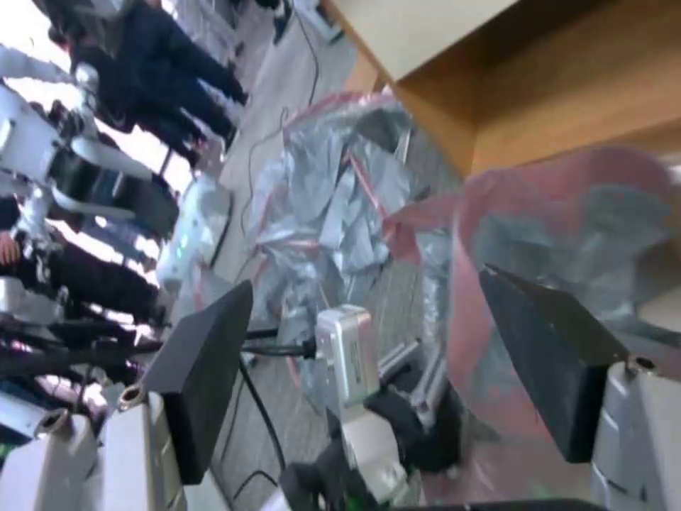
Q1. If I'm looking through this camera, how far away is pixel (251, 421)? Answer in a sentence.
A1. The camera is separated from pixel (251, 421) by 1.074 m.

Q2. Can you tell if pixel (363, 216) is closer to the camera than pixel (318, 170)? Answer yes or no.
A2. Yes.

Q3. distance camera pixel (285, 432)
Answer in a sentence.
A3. Pixel (285, 432) appears at a camera distance of 0.878 m.

